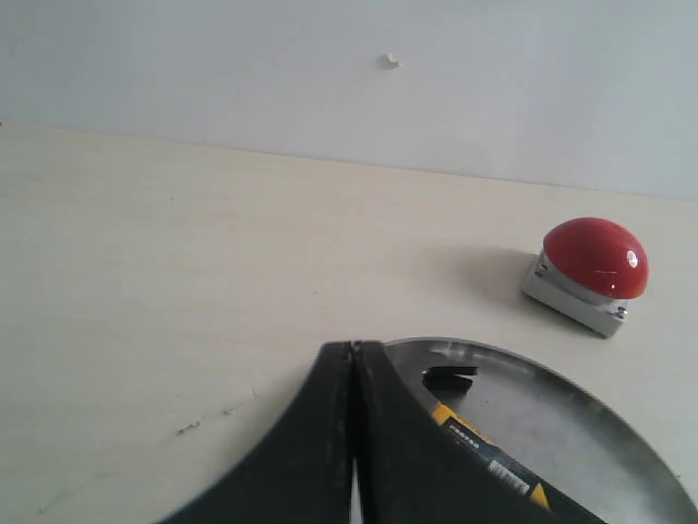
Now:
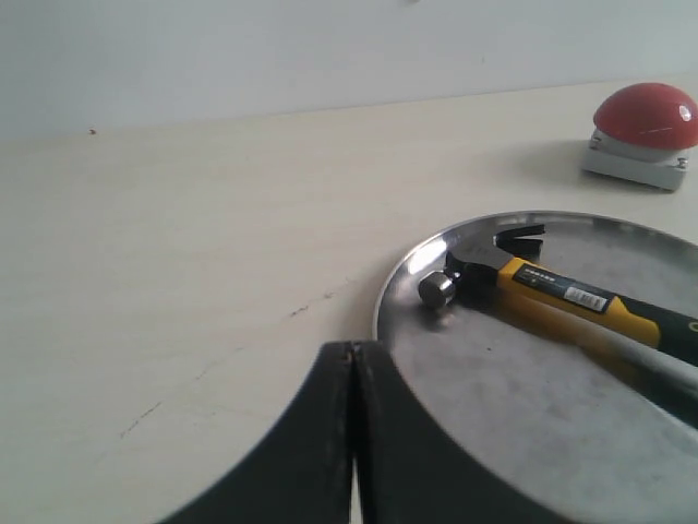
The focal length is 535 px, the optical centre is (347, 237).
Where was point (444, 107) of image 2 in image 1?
[396, 181]
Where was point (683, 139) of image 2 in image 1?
[626, 287]
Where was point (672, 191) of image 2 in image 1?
[605, 337]
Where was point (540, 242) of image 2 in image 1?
[469, 383]
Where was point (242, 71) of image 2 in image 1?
[188, 98]
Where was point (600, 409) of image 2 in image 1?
out of view
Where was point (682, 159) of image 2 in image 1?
[621, 309]
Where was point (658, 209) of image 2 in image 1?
[589, 356]
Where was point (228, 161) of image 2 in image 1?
[150, 199]
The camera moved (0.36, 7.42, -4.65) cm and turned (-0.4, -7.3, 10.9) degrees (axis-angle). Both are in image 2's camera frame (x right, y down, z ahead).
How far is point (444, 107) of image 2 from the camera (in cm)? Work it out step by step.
Same point in image 1: (396, 181)
Lens distortion: small
Without the rotation = (396, 181) rotated by (0.4, 7.3, -10.9) degrees = (453, 161)
Shift in y = 161 − 107 = 54 px
Pixels from centre = 161 − 237 = -76 px
Depth = (focal length × move down − pixels from centre × move ahead) ÷ shift = (535 × 7.42 − (-76) × (-4.65)) ÷ 54 = (3969.7 − 353.4) ÷ 54 = 3616.3 ÷ 54 = 67.0 cm
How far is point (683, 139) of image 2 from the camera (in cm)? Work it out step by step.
Same point in image 1: (626, 287)
Lens distortion: small
Without the rotation = (626, 287) rotated by (0.4, 7.3, -10.9) degrees = (724, 222)
Shift in y = 222 − 139 = 83 px
Pixels from centre = 222 − 237 = -15 px
Depth = (focal length × move down − pixels from centre × move ahead) ÷ shift = (535 × 7.42 − (-15) × (-4.65)) ÷ 83 = (3969.7 − 69.75) ÷ 83 = 3899.95 ÷ 83 = 47.0 cm
